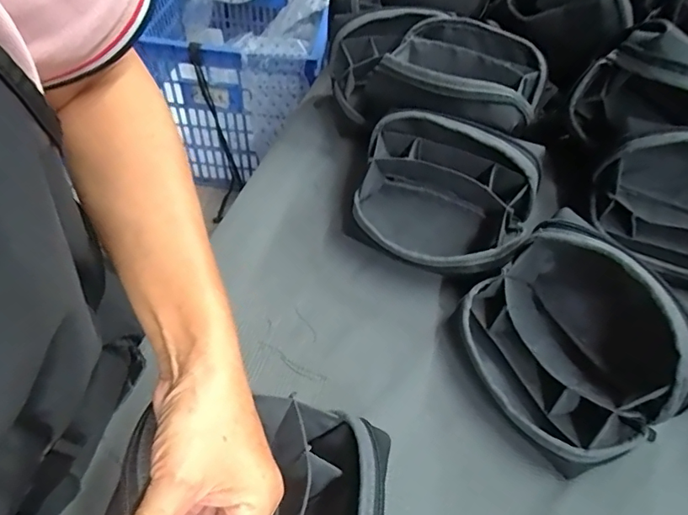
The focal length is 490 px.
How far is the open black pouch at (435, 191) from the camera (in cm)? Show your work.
Endpoints: (359, 185), (528, 232)
Real size ≈ 17.1 cm
Apparent size = √((528 - 359)² + (232 - 185)²) = 175 px
Distance = focal length · real size / apparent size = 490 · 17.1 / 175 = 47.9 cm
